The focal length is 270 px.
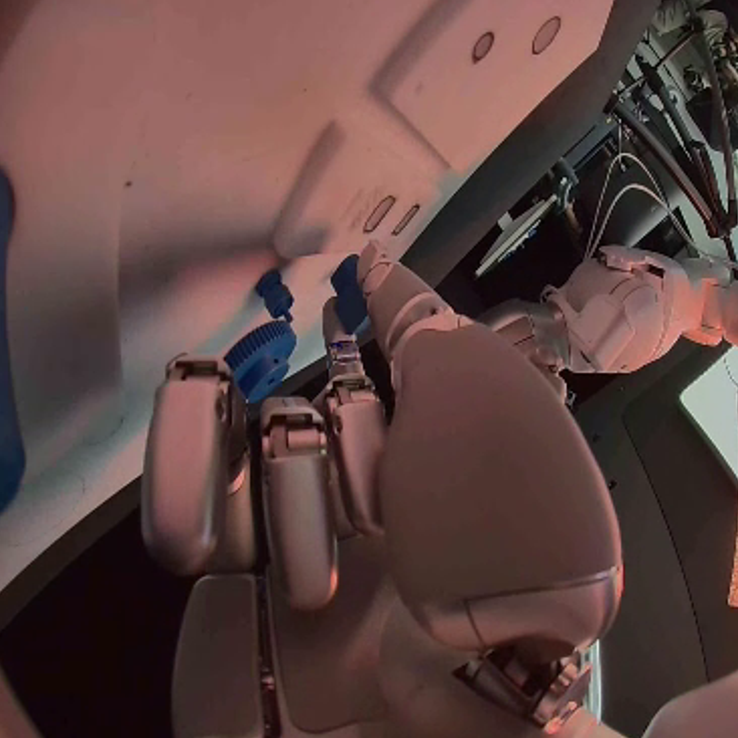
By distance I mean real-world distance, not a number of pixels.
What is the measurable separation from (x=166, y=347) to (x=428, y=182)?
0.17 meters

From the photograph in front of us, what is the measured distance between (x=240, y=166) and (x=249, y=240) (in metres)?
0.03

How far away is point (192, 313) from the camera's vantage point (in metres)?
0.10

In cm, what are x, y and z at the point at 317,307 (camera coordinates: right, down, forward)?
(-4.0, -3.8, 21.0)

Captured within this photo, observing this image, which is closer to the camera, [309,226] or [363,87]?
[363,87]

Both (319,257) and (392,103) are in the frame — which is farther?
(319,257)

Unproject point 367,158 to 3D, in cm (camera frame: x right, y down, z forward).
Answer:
(-0.2, -7.2, 10.4)

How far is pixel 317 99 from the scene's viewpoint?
6.9 cm

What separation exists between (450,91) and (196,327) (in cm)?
14.3

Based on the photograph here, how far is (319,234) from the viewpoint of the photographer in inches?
4.89

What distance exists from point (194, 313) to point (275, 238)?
1.73 inches

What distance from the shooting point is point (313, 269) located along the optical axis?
0.16 meters

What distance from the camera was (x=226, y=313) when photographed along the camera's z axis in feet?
0.41

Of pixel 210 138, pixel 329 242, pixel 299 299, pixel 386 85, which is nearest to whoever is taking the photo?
pixel 210 138

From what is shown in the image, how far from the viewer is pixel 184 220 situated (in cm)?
7.0

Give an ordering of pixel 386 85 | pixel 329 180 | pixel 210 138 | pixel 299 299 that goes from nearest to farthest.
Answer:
pixel 210 138, pixel 386 85, pixel 329 180, pixel 299 299

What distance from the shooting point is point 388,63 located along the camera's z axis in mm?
71

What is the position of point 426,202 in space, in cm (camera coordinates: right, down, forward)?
(4.0, -9.8, 18.4)

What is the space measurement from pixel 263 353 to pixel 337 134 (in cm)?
11.0

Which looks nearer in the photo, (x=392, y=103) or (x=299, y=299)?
(x=392, y=103)

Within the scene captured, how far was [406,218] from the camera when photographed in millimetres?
183

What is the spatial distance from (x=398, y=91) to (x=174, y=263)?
0.09 metres

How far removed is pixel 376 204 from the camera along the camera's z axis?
0.14 m
